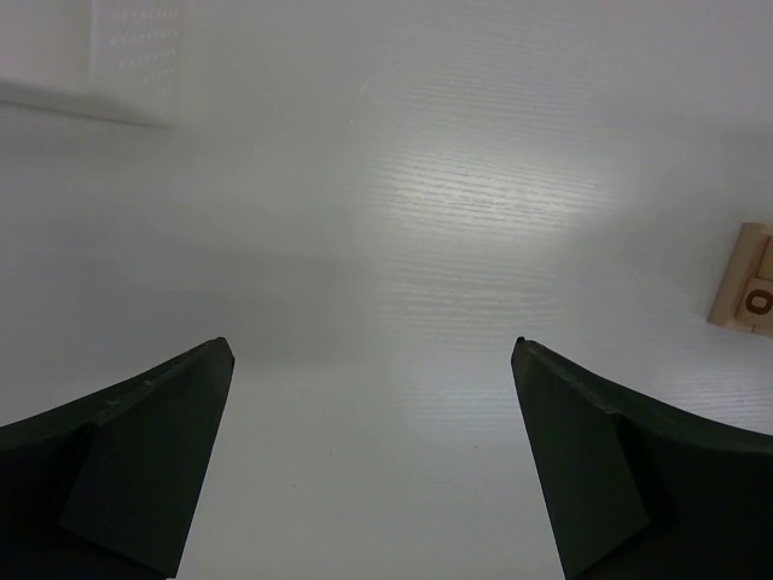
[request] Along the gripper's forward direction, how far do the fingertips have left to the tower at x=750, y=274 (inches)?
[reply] 5.2
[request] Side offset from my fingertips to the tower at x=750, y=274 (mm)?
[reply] right by 254
